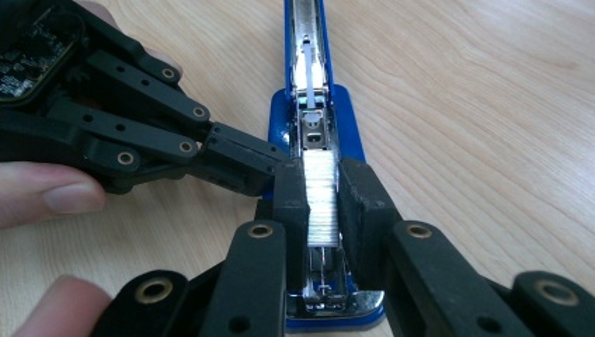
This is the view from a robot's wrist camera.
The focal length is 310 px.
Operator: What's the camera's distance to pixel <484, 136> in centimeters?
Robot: 17.5 cm.
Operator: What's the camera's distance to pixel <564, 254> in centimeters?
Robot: 14.0 cm.
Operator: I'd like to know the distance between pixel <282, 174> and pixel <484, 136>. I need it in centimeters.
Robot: 14.4 cm.
